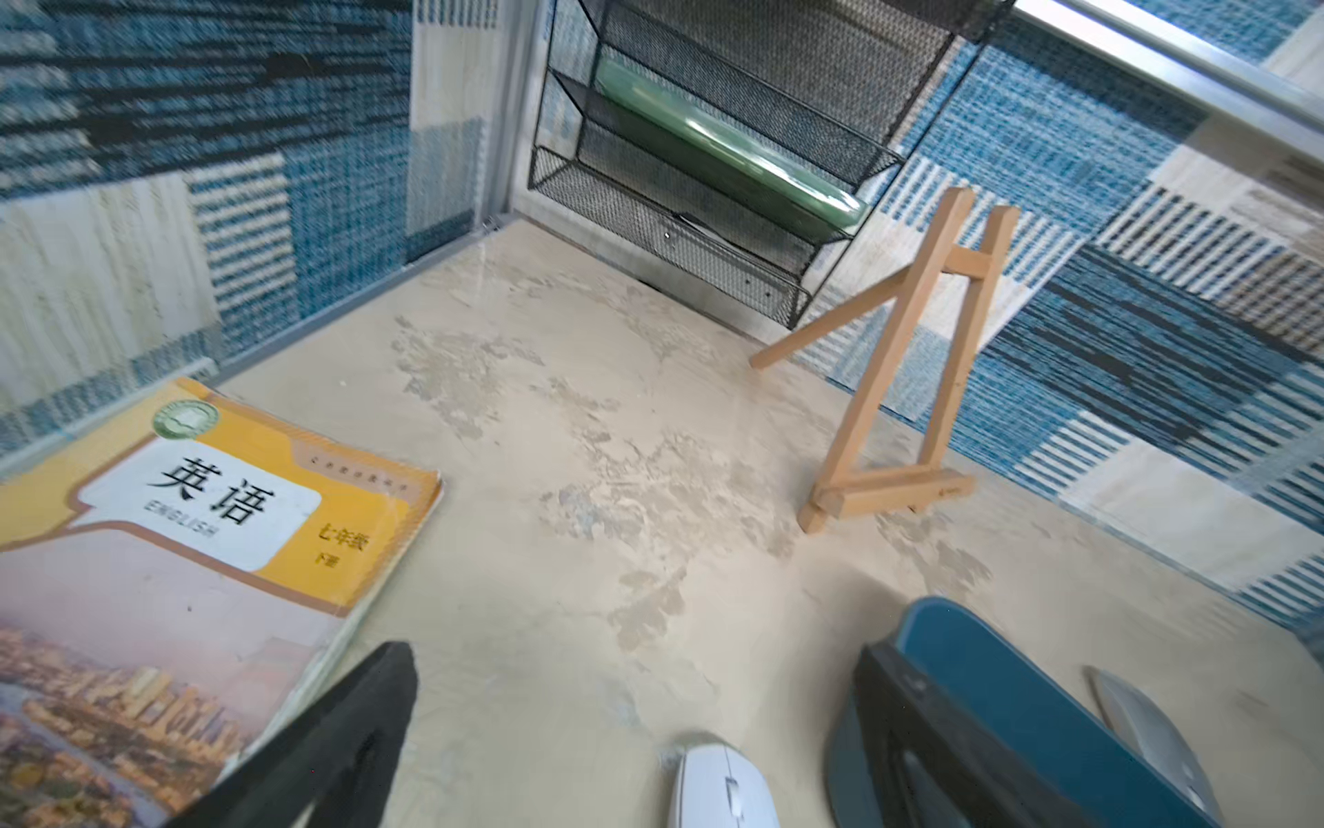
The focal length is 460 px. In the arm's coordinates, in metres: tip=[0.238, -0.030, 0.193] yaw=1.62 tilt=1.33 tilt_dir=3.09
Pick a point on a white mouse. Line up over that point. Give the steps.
White mouse: at (719, 797)
Where the gripper would land: (490, 823)
Error right in the picture ≈ 0.103 m
Error up in the picture ≈ 0.010 m
Picture right, in the arm's axes = (cos(yaw), sin(yaw)) = (cos(1.62), sin(1.62)) = (-0.049, 0.999)
Picture up, in the arm's axes = (-sin(yaw), cos(yaw)) = (-0.999, -0.049)
Move = error right * picture right + error up * picture up = 0.103 * (-0.049, 0.999) + 0.010 * (-0.999, -0.049) = (-0.015, 0.102) m
Target = tip + move = (0.238, -0.030) + (-0.015, 0.102) = (0.223, 0.072) m
Length of the move = sqrt((-0.015)^2 + 0.102^2) = 0.103 m
Lined up before the move (within 0.02 m)? 0.103 >= 0.02, so no
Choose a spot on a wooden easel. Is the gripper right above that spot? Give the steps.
Wooden easel: at (848, 493)
Where the gripper would land: (490, 823)
Error right in the picture ≈ 0.220 m
Error up in the picture ≈ 0.186 m
Picture right, in the arm's axes = (cos(yaw), sin(yaw)) = (cos(1.62), sin(1.62)) = (-0.049, 0.999)
Picture up, in the arm's axes = (-sin(yaw), cos(yaw)) = (-0.999, -0.049)
Move = error right * picture right + error up * picture up = 0.220 * (-0.049, 0.999) + 0.186 * (-0.999, -0.049) = (-0.197, 0.211) m
Target = tip + move = (0.238, -0.030) + (-0.197, 0.211) = (0.041, 0.181) m
Length of the move = sqrt((-0.197)^2 + 0.211^2) = 0.289 m
Lined up (within 0.02 m)? 0.289 >= 0.02, so no
